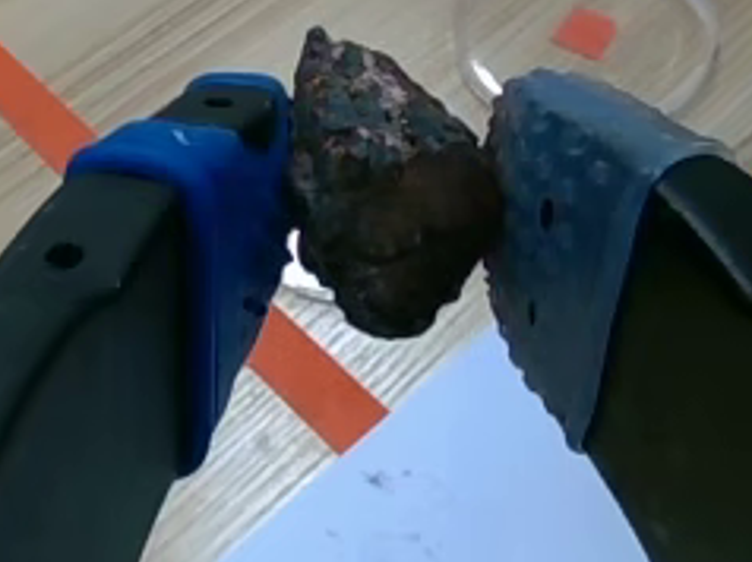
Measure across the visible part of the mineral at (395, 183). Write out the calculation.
Physical size ≈ 2.3 cm
Endpoints: (292, 183), (497, 183)
Apparent size = 497 − 292 = 205 px
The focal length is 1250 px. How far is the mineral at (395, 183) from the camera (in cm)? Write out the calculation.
Depth = focal length × physical size / apparent size = 1250 × 2.3 / 205 = 14.0 cm
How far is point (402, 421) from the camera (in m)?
0.36
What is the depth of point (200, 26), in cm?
47.2
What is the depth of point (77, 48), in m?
0.47
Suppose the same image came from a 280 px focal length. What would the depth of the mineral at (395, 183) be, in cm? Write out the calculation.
Depth = focal length × physical size / apparent size = 280 × 2.3 / 205 = 3.1 cm
